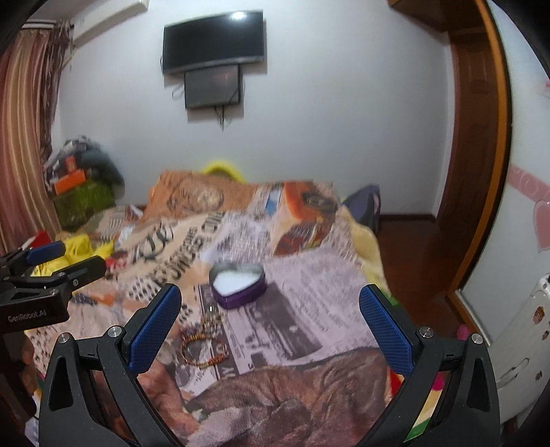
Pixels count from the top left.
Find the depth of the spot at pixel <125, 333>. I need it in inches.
2.6

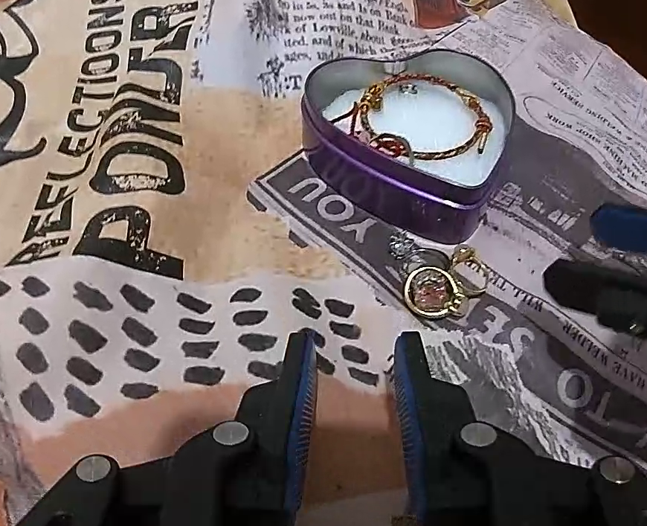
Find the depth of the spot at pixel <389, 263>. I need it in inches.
7.2

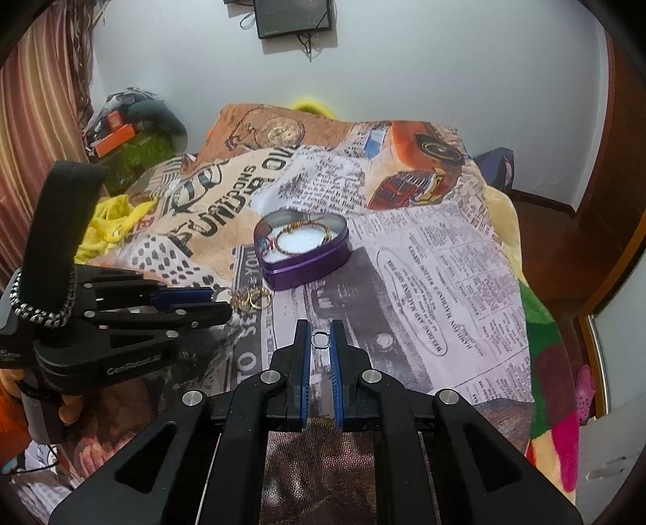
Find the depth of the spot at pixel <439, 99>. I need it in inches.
39.9

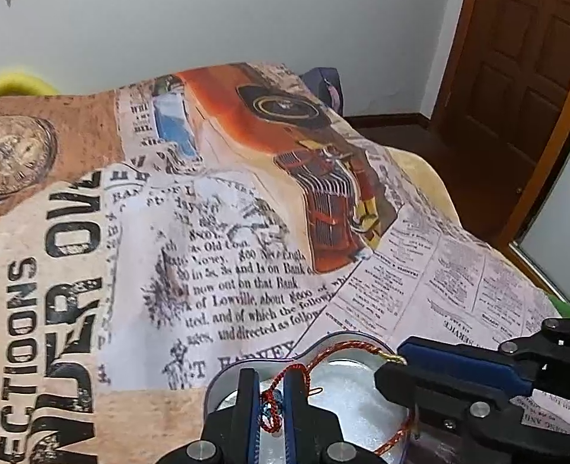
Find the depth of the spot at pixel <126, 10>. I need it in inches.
38.2

